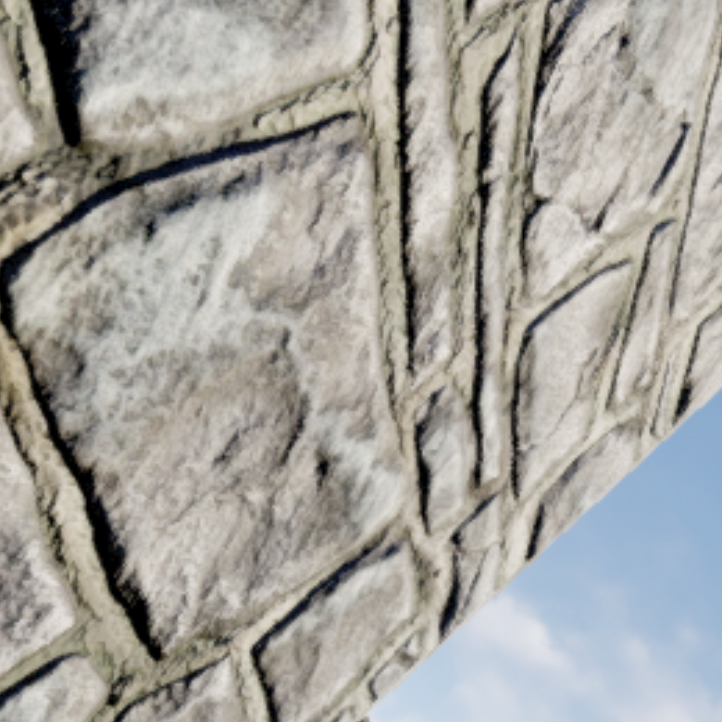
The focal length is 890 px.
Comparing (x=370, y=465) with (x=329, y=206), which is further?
(x=370, y=465)

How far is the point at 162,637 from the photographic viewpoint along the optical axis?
6.31ft

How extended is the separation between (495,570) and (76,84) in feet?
7.19

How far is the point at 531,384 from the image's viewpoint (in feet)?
8.56

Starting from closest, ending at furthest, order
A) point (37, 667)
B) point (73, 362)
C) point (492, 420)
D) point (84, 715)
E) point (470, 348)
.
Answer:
1. point (73, 362)
2. point (37, 667)
3. point (84, 715)
4. point (470, 348)
5. point (492, 420)

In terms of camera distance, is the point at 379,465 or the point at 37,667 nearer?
the point at 37,667

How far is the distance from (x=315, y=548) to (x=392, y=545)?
13.1 inches

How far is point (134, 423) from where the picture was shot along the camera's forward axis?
163 centimetres

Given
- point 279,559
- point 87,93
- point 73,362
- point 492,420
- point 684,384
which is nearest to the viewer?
point 87,93

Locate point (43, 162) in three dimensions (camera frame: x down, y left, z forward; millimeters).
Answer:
(-274, 449, 1324)

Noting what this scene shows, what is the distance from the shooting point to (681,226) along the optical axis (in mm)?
2856

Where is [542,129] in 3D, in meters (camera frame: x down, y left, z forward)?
(-0.53, -0.43, 2.12)

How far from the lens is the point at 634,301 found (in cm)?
285

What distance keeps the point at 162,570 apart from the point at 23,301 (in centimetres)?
70

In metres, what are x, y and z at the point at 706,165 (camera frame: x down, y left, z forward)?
(-0.59, -1.08, 2.79)

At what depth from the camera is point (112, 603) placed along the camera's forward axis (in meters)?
1.77

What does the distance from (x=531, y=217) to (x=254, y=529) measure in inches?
40.3

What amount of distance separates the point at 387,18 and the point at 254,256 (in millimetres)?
485

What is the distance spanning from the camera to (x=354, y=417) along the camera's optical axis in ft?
6.81

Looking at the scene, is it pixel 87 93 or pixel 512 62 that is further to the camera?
pixel 512 62

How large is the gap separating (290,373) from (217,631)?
0.67m

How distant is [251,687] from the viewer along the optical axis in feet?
7.37

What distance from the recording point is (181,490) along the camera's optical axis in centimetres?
178
